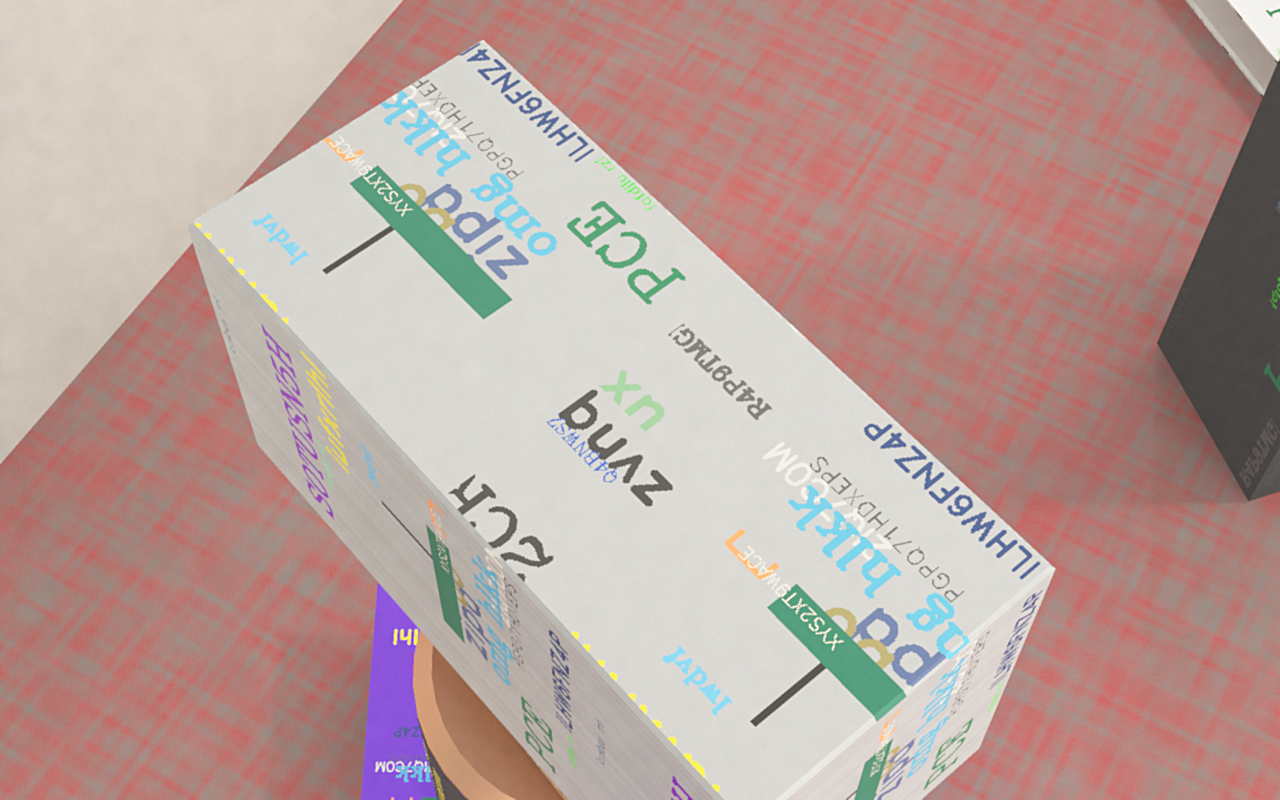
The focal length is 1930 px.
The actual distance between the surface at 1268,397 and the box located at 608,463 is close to 0.382 meters.
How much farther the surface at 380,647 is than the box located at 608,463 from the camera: 0.291 meters.
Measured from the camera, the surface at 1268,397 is 0.614 meters away.
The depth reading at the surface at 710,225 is 0.707 meters.
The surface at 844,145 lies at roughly 0.727 meters from the camera.
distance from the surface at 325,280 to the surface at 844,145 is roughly 0.444 meters
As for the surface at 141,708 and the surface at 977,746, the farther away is the surface at 141,708.
